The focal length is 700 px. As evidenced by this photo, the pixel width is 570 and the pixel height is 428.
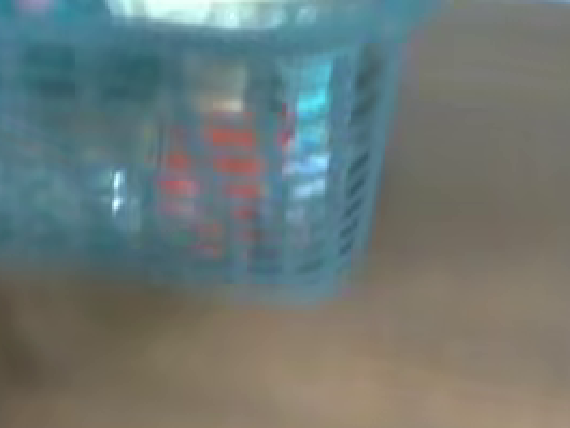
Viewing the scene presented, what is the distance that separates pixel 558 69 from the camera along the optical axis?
59.7 cm

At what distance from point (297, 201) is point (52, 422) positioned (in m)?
0.241

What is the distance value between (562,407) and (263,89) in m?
0.301

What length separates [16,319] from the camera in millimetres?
515

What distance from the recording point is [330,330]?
48.3cm

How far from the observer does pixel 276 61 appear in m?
0.256

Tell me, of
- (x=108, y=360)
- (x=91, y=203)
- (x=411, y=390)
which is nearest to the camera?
(x=91, y=203)

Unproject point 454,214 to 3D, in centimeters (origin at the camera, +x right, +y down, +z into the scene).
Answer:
(13.1, 0.0, 52.4)

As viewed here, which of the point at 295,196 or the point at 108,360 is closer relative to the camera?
the point at 295,196

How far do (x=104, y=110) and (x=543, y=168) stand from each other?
0.367 metres

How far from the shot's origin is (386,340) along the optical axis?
47.4 centimetres

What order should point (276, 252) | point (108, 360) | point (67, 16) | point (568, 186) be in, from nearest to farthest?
point (67, 16), point (276, 252), point (108, 360), point (568, 186)

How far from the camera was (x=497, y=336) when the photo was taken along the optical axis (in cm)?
46.6

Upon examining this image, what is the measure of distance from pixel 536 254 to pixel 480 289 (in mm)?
52

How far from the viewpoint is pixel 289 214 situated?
0.372 meters

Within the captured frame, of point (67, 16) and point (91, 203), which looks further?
point (91, 203)

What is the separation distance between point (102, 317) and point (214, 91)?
276 millimetres

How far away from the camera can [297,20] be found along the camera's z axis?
24.5 centimetres

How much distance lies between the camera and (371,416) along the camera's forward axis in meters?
0.446

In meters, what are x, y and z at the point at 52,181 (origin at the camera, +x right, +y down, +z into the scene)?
(-0.120, -0.017, 0.377)

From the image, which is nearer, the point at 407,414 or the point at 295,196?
the point at 295,196

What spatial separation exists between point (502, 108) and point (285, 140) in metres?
0.333

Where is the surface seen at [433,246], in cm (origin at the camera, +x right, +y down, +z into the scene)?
(11.1, 2.4, 51.2)
